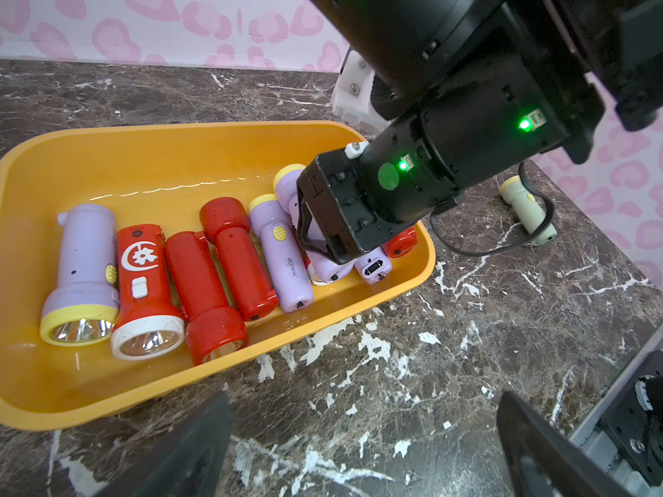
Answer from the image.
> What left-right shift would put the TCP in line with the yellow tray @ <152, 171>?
Something like 23.3 cm left.
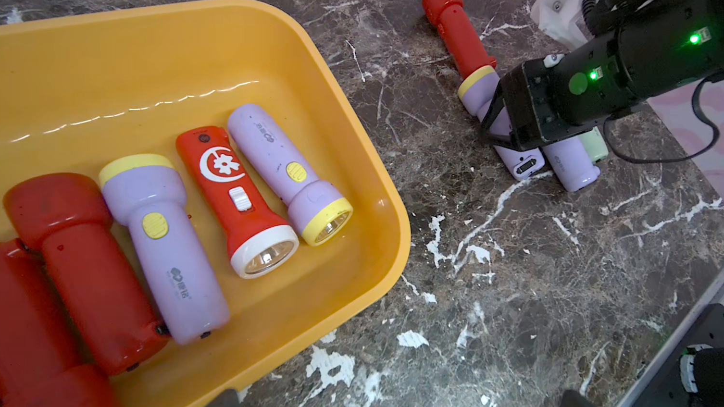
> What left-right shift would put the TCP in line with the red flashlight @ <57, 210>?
Something like 20.5 cm left.
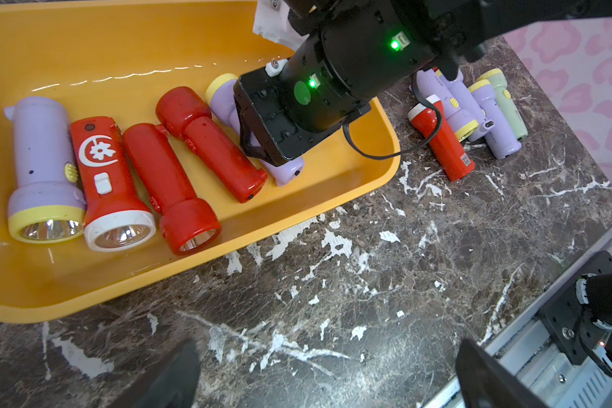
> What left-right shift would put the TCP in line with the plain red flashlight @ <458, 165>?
Something like 18.4 cm right.
